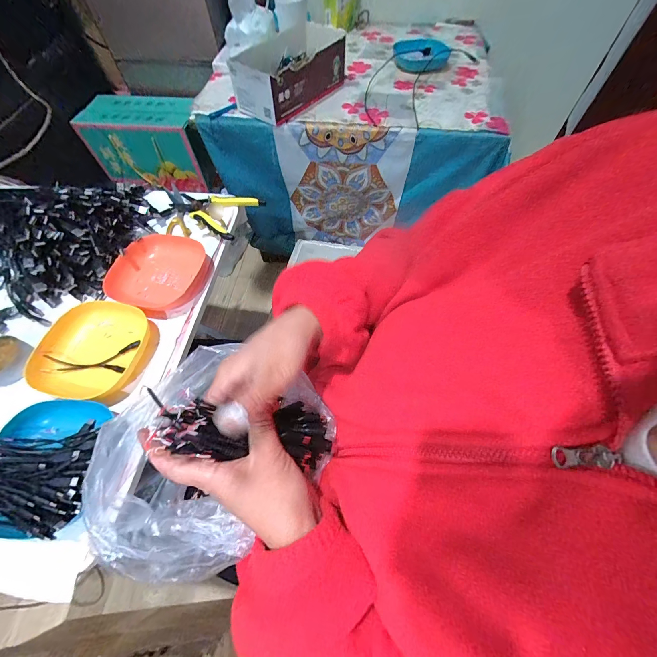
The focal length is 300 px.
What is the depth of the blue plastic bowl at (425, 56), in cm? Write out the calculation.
Edge pixels: (393, 53), (451, 53)
Real size ≈ 15.3 cm
Size in pixels = 451 - 393 = 58 px
Depth = focal length * real size / size in pixels = 300 * 15.3 / 58 = 79.1 cm
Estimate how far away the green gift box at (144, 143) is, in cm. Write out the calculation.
Edge pixels: (72, 119), (217, 178)
Real size ≈ 47.2 cm
Size in pixels = sqrt((217 - 72)^2 + (178 - 119)^2) = 157 px
Depth = focal length * real size / size in pixels = 300 * 47.2 / 157 = 90.2 cm
